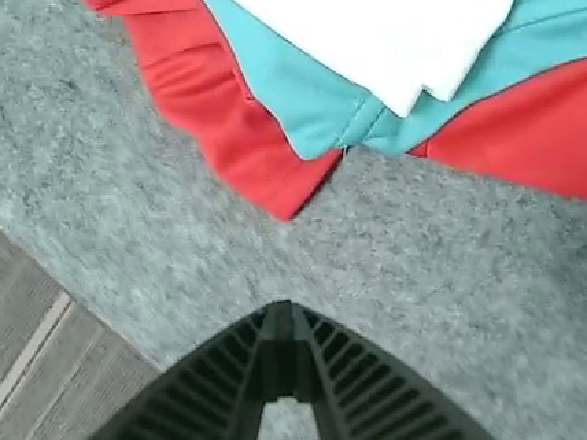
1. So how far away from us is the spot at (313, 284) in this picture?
25.5 cm
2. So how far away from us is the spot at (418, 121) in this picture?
21.8 cm
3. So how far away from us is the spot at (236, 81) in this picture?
24.8 cm
